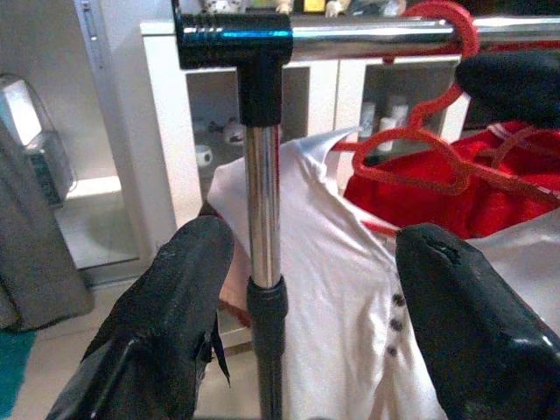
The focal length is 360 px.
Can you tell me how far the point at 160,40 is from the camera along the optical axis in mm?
625

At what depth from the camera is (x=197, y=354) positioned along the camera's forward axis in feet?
0.241

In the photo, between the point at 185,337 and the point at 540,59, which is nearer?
the point at 185,337

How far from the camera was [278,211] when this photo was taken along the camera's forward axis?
0.804ft

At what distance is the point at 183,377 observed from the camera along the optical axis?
0.068m

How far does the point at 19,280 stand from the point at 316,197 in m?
1.001

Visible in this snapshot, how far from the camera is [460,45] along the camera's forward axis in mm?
201

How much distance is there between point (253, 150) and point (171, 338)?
0.542 feet

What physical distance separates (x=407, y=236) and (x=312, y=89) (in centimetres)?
71.2

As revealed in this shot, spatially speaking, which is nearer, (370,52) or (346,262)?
(370,52)

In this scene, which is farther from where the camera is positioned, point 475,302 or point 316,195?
point 316,195

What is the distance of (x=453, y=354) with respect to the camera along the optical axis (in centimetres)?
7.0

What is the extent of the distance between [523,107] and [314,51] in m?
0.101

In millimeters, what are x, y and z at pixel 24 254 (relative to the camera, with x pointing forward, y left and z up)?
(921, 671, -115)

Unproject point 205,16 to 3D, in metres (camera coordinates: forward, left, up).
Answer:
(0.163, 0.035, 0.089)

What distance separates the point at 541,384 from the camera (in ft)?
0.182

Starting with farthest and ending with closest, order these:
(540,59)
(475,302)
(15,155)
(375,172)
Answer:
1. (15,155)
2. (375,172)
3. (540,59)
4. (475,302)

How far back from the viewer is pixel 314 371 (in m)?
0.340

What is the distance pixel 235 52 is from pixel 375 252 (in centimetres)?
18.5

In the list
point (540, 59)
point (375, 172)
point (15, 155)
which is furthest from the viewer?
point (15, 155)

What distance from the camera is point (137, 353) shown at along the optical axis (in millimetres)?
58

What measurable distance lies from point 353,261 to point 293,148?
0.105 meters

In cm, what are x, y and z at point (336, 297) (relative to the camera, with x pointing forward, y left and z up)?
(31.4, -4.8, -7.7)
